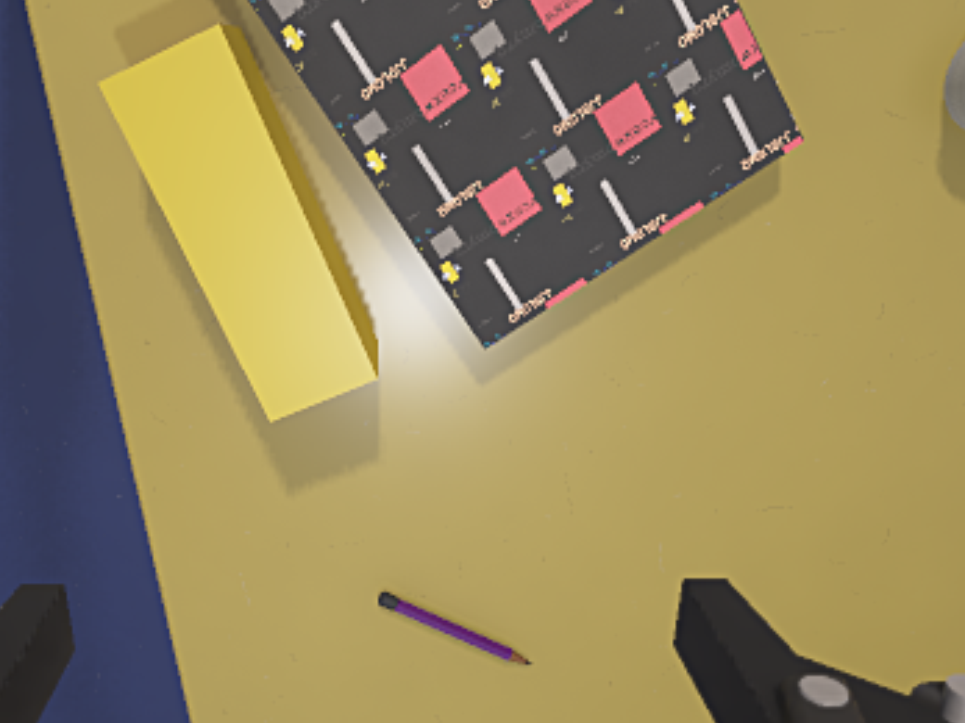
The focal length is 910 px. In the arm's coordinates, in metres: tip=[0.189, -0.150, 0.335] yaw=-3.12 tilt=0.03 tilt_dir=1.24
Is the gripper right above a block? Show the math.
Block: pixel (246, 218)
Going straight down, the gripper lands at: (376, 215)
Error right in the picture ~ -0.052 m
Error up in the picture ~ 0.009 m
Picture right, in the arm's axes = (cos(yaw), sin(yaw)) = (cos(-3.12), sin(-3.12)) = (-1.000, -0.022)
Picture up, in the arm's axes = (-sin(yaw), cos(yaw)) = (0.022, -1.000)
Move = error right * picture right + error up * picture up = -0.052 * (-1.000, -0.022) + 0.009 * (0.022, -1.000) = (0.052, -0.008) m
Target = tip + move = (0.189, -0.150) + (0.052, -0.008) = (0.241, -0.158) m
Distance to move = sqrt(0.052**2 + (-0.008)**2) = 0.053 m
Lined up (within 0.02 m)? 0.053 >= 0.02, so no
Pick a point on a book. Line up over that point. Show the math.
Book: pixel (493, 23)
Going straight down, the gripper lands at: (376, 215)
Error right in the picture ~ 0.047 m
Error up in the picture ~ 0.077 m
Picture right, in the arm's axes = (cos(yaw), sin(yaw)) = (cos(-3.12), sin(-3.12)) = (-1.000, -0.022)
Picture up, in the arm's axes = (-sin(yaw), cos(yaw)) = (0.022, -1.000)
Move = error right * picture right + error up * picture up = 0.047 * (-1.000, -0.022) + 0.077 * (0.022, -1.000) = (-0.045, -0.078) m
Target = tip + move = (0.189, -0.150) + (-0.045, -0.078) = (0.144, -0.228) m
Distance to move = sqrt((-0.045)**2 + (-0.078)**2) = 0.090 m
Lined up already (within 0.02 m)? 0.090 >= 0.02, so no
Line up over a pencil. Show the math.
Pencil: pixel (449, 627)
Going straight down, the gripper lands at: (376, 215)
Error right in the picture ~ 0.037 m
Error up in the picture ~ -0.220 m
Picture right, in the arm's axes = (cos(yaw), sin(yaw)) = (cos(-3.12), sin(-3.12)) = (-1.000, -0.022)
Picture up, in the arm's axes = (-sin(yaw), cos(yaw)) = (0.022, -1.000)
Move = error right * picture right + error up * picture up = 0.037 * (-1.000, -0.022) + (-0.220) * (0.022, -1.000) = (-0.042, 0.219) m
Target = tip + move = (0.189, -0.150) + (-0.042, 0.219) = (0.147, 0.069) m
Distance to move = sqrt((-0.042)**2 + 0.219**2) = 0.223 m
Lined up already (within 0.02 m)? 0.223 >= 0.02, so no
